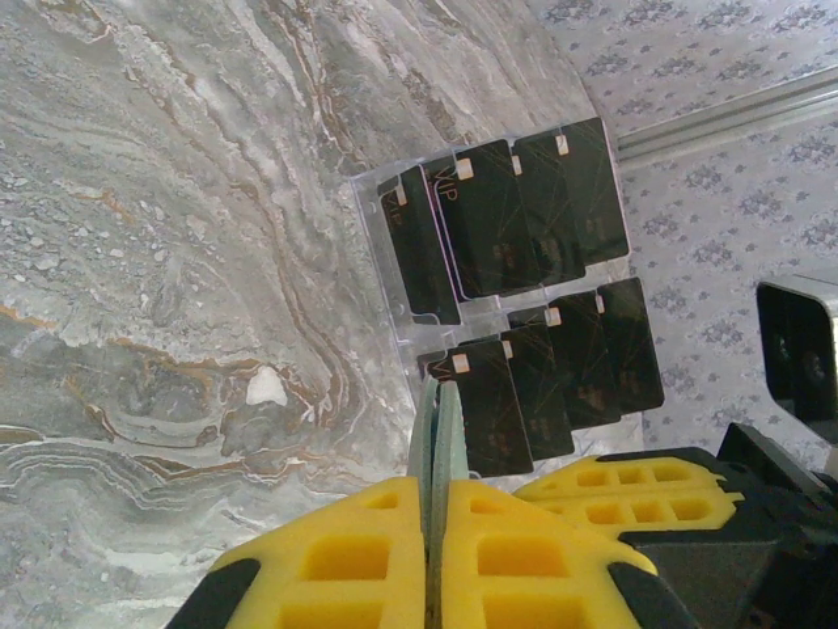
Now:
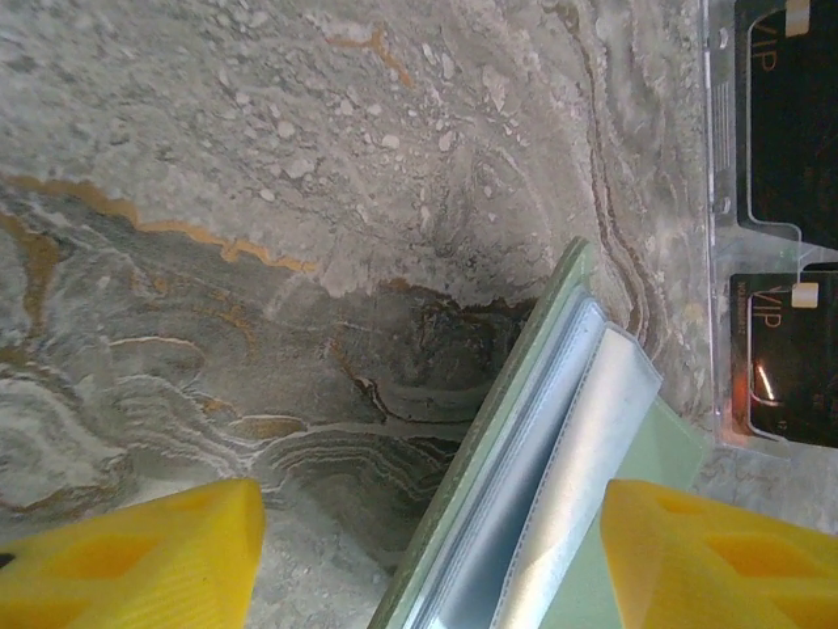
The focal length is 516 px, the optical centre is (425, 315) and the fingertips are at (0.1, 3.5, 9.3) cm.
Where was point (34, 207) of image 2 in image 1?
out of view
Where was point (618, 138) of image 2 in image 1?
[299, 261]
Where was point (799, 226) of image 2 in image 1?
[436, 314]
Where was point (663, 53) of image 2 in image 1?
[328, 214]
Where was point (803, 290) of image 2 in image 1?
[458, 360]
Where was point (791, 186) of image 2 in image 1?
[425, 290]
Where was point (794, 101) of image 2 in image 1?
[414, 240]
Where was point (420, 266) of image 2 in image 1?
[142, 332]
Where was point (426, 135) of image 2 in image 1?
[144, 251]
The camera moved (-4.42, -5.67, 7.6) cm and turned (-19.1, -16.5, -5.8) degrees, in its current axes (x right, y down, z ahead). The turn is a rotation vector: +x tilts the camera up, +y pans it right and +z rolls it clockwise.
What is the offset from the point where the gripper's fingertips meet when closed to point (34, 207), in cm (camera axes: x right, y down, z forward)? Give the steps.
In image 1: out of view, so can't triangulate
Depth ≈ 8.1 cm
Right of the camera = (x − centre x) × depth ÷ focal length = (34 − 425) × 8.1 ÷ 516 = -6.1 cm
Down from the camera = (y − centre y) × depth ÷ focal length = (207 − 315) × 8.1 ÷ 516 = -1.7 cm
From the fingertips = (right, down, depth) − fingertips = (-6.1, -1.7, 8.1) − (0.1, 3.5, 9.3) = (-6.2, -5.2, -1.2) cm
Would the fingertips close on that exact spot? no
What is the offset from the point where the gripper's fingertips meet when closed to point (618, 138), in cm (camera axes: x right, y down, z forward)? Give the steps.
In image 1: (299, 261)
Lens distortion: small
Without the rotation = (299, 261) rotated by (19.1, 16.5, 5.8) degrees = (462, 71)
Shift in x = 462 − 618 = -156 px
Pixels from centre = 462 − 425 = 37 px
Depth = (focal length × move right − pixels from centre × move ahead) ÷ shift = (516 × (-4.42) − 37 × 7.6) ÷ (-156) = (-2280.72 − 281.2) ÷ (-156) = -2561.92 ÷ (-156) = 16.4 cm
Right of the camera = (x − centre x) × depth ÷ focal length = (618 − 425) × 16.4 ÷ 516 = 6.1 cm
Down from the camera = (y − centre y) × depth ÷ focal length = (138 − 315) × 16.4 ÷ 516 = -5.6 cm
From the fingertips = (right, down, depth) − fingertips = (6.1, -5.6, 16.4) − (0.1, 3.5, 9.3) = (6.0, -9.1, 7.1) cm
Would the fingertips close on that exact spot? no
